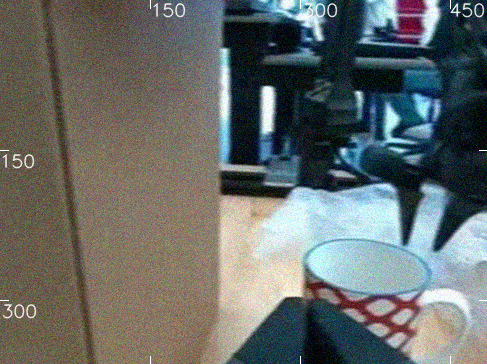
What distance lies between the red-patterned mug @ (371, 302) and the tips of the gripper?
Approx. 18.9 cm.
